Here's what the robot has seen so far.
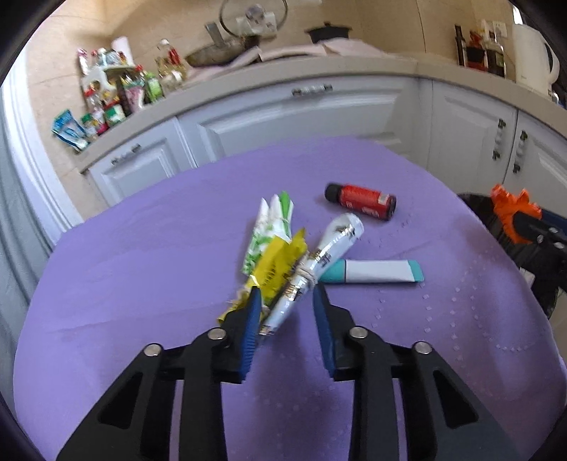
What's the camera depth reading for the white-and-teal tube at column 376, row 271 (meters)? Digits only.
0.137
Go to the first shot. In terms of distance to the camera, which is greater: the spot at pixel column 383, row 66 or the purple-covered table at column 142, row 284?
spot at pixel column 383, row 66
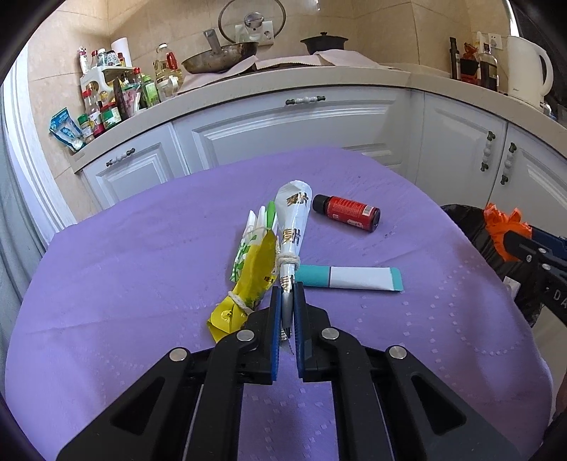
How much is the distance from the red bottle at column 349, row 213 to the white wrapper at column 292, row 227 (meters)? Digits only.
0.092
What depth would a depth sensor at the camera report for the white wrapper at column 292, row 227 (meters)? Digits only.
0.133
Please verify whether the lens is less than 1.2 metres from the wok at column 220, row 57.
Yes.
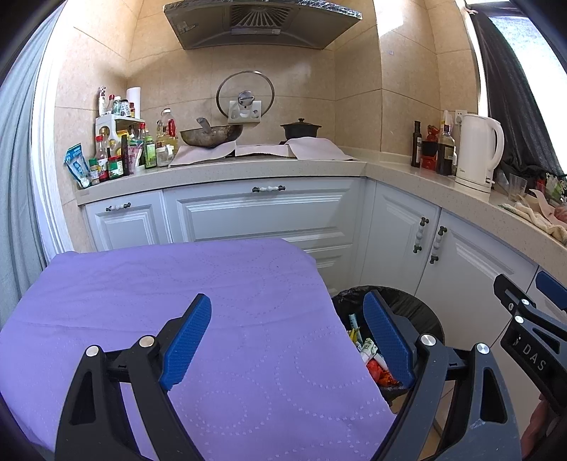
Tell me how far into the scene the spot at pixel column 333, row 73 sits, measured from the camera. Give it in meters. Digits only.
1.084
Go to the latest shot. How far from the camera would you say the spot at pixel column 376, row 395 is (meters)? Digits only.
0.186
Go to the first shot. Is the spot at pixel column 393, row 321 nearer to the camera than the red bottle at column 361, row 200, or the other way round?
spot at pixel column 393, row 321
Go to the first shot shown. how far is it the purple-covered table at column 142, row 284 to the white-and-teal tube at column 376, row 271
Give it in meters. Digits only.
0.216
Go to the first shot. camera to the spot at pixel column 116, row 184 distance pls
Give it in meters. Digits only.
0.554
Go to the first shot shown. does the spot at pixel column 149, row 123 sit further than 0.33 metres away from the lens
Yes.
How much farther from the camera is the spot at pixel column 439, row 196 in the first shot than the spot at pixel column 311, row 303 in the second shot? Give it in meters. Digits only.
0.038
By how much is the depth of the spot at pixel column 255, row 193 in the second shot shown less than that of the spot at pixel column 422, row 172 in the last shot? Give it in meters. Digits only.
0.381
